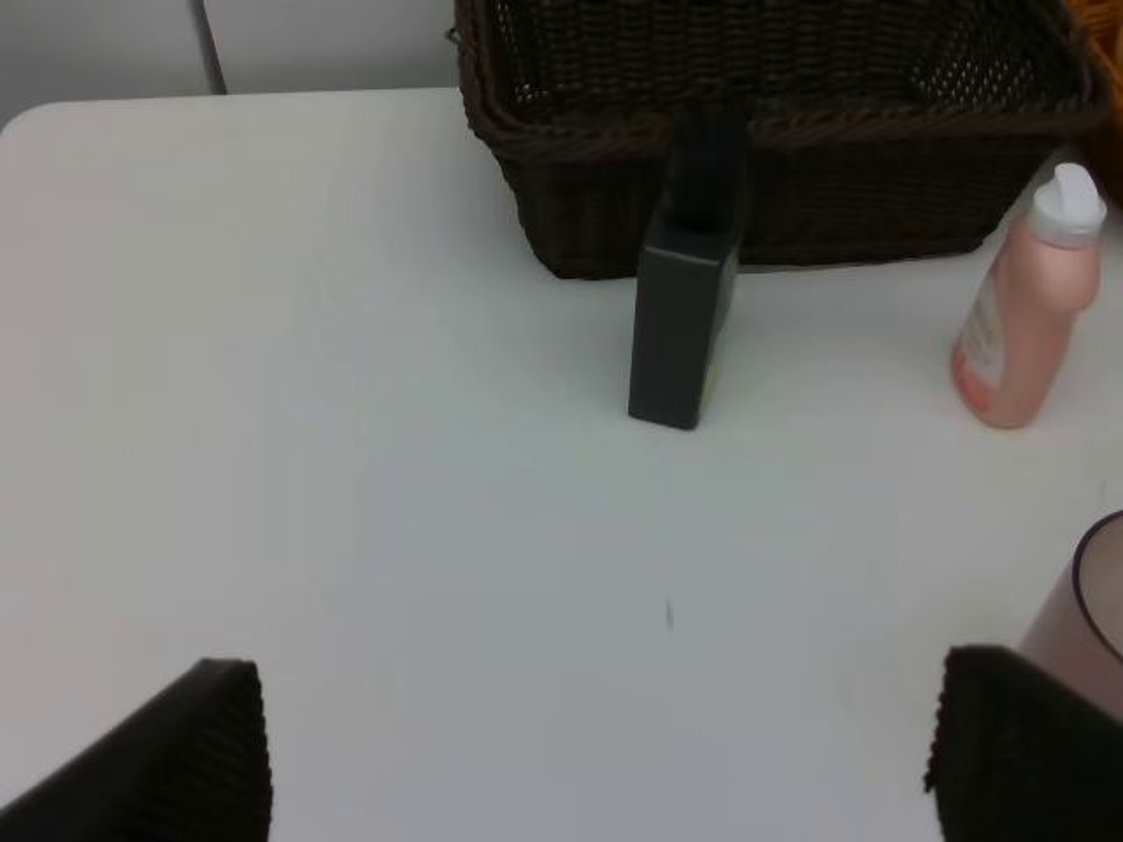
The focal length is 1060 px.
- will need to grip the slim pink white-capped bottle at x=1016, y=335, how wide is it
Answer in inches. Number only.
= 1.7
- How far away does the dark green pump bottle at x=683, y=335 sit from the point where this was shot? Answer in inches. Number only.
= 17.2
- Need depth of the slim pink white-capped bottle at x=1016, y=335 from the camera. Answer in inches. Number only.
= 17.8
- distance the translucent mauve cup at x=1097, y=599 and the slim pink white-capped bottle at x=1016, y=335
Answer in inches. Number only.
= 5.6
